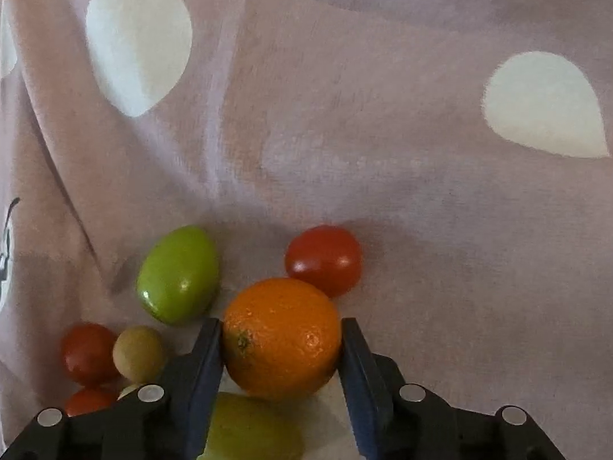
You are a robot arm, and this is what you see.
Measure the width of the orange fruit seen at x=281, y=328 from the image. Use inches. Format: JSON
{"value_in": 1.4}

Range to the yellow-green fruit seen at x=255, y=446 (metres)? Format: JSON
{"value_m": 0.093}

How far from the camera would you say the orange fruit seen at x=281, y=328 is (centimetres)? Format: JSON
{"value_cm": 10.1}

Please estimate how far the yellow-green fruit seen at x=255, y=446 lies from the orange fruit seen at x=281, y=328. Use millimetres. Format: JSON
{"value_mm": 38}

